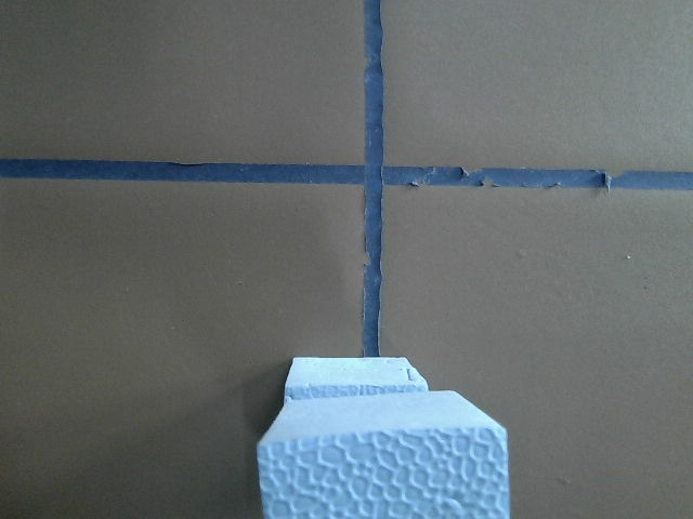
Distance, the held block at (386, 460) to the spot at pixel (583, 267)? Reply in plain English.
The straight-line distance between the held block at (386, 460) and the spot at pixel (583, 267) is 19.0 cm.

The held block at (386, 460) closer than 19 cm to the lens? True or false?
True

Tell me the distance between the camera and the spot at pixel (128, 244). Reply in plain English.
The spot at pixel (128, 244) sits 25.9 cm from the camera.

Distance of the spot at pixel (21, 397) from the lens? Reply in plain English.
Along the camera's viewing axis, the spot at pixel (21, 397) is 25.7 cm out.

What's the camera's distance to the spot at pixel (583, 289)? Reply in plain English.
The spot at pixel (583, 289) has a depth from the camera of 27.3 cm.

What is the depth value of the spot at pixel (428, 322)? Reply in plain English.
The camera sees the spot at pixel (428, 322) at a depth of 26.9 cm.

